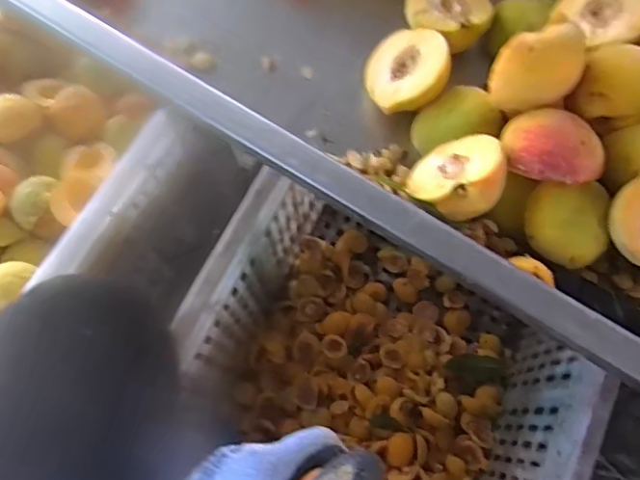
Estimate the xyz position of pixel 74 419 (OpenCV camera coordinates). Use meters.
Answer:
(-0.195, 0.143, 0.429)

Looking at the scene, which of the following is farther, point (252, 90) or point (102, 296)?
point (102, 296)

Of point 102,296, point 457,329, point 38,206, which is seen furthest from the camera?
point 457,329

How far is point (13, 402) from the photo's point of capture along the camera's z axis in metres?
0.41

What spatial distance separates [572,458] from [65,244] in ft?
1.59

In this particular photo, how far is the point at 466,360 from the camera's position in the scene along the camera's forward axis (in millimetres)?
708

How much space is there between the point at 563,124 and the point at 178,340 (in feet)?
1.14

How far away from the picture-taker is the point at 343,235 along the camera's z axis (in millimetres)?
790

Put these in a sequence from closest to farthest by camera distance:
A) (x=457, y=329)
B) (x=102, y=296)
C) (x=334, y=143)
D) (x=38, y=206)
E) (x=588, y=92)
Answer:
(x=588, y=92)
(x=334, y=143)
(x=102, y=296)
(x=38, y=206)
(x=457, y=329)

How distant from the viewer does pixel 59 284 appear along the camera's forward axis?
1.419 feet

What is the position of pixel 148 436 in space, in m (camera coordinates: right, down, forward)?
(-0.144, 0.165, 0.455)

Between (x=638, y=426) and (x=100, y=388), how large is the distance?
52.0cm

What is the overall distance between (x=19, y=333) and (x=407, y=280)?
0.50 m

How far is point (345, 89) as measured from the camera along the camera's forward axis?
0.41m

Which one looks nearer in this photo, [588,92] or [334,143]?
[588,92]

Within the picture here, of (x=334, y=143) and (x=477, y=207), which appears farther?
(x=334, y=143)

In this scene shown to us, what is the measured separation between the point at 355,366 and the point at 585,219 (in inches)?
16.46

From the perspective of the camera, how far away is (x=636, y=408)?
0.55m

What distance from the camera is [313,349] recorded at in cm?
70.4

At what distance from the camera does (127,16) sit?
1.390 ft

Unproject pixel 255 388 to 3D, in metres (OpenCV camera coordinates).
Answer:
(-0.083, 0.192, 0.699)

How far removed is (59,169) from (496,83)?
0.47 meters

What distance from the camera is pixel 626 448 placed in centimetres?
57.4
